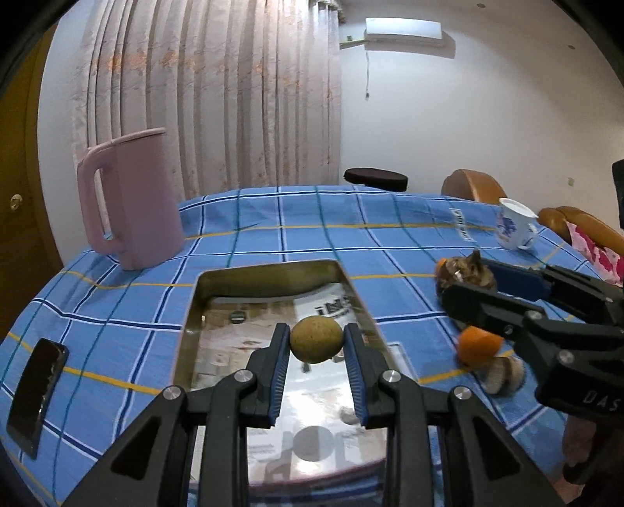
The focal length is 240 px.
<question>From where this photo was taken, how far away is the small round tan fruit at [316, 339] (centimetres)? Leave out the unit.</question>
<answer>10.7</answer>
<question>So which is further, the white mug at [513, 228] or the open metal tin at [269, 273]?</question>
<answer>white mug</answer>
<question>Estimate how far from the lens the blue checked tablecloth at [312, 226] is. I need it in centimetres. Leave out the unit.</question>
<answer>42.9</answer>
<question>How far away does the point at [275, 130] sit from the point where this was shot (centimetres)? Leave out the unit.</question>
<answer>141.8</answer>
<question>Work out how far the pink jug at [131, 203] is from the camera's viewpoint. I need it in centimetres. Leave out the unit.</question>
<answer>26.9</answer>
<question>Tell me the distance from the camera to the brown fruit at [466, 271]. I need it in centimetres. Leave out the unit.</question>
<answer>10.8</answer>
<question>what is distance of the point at [346, 87] to the camera
I need it in centimetres. Leave out the unit.</question>
<answer>207.5</answer>
